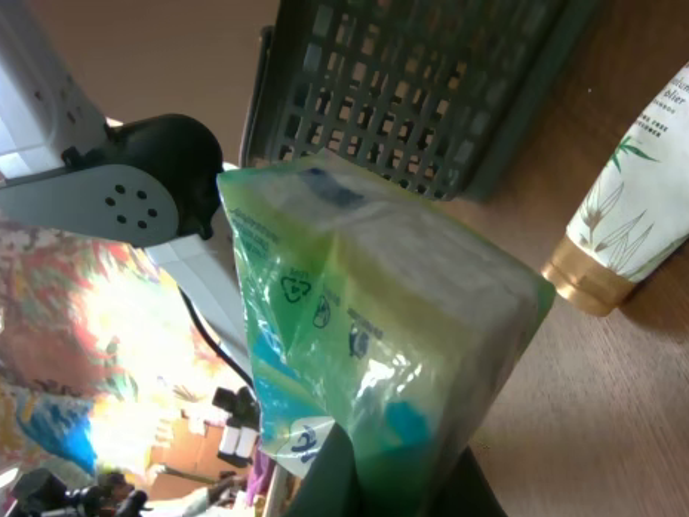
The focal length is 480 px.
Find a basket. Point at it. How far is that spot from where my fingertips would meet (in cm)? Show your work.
Where the fingertips would meet: at (390, 441), depth ≈ 9.5 cm
Basket: at (403, 82), depth ≈ 48.6 cm
Forward = object depth − fingertip depth = 48.6 − 9.5 = 39.1 cm
Right of the fingertips ≈ 1.3 cm
Down from the fingertips ≈ -22.0 cm
Total distance = √(forward² + right² + down²) = √(39.1² + 1.3² + (-22.0)²) = 44.9 cm
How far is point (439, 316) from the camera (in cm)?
7.4
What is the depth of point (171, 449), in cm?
366.8
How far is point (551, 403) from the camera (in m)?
0.319
